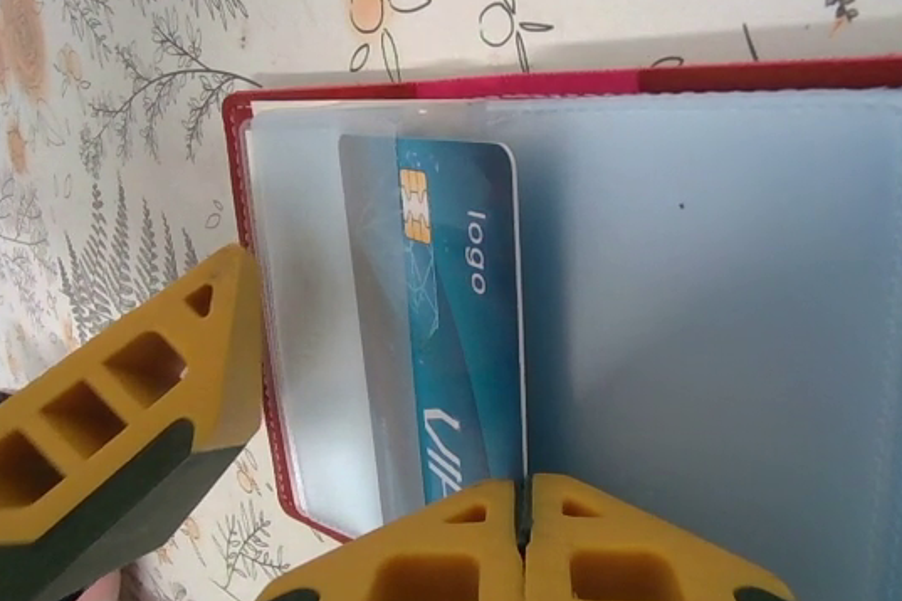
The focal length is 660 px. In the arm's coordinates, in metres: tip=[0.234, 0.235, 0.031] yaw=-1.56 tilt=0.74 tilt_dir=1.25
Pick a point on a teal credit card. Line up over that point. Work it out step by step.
Teal credit card: pixel (457, 185)
Where the gripper would land: (577, 477)
Error right in the image ≈ -0.017 m
Error up in the image ≈ 0.044 m
Image right, in the arm's axes = (cos(yaw), sin(yaw)) = (cos(-1.56), sin(-1.56)) = (0.011, -1.000)
Image up, in the arm's axes = (-sin(yaw), cos(yaw)) = (1.000, 0.011)
Move = error right · image right + error up · image up = -0.017 · (0.011, -1.000) + 0.044 · (1.000, 0.011) = (0.044, 0.017) m
Goal = tip + move = (0.234, 0.235) + (0.044, 0.017) = (0.278, 0.252) m
Distance to move = √(0.044² + 0.017²) = 0.047 m
Lined up to begin with (within 0.02 m)? 0.047 ≥ 0.02, so no
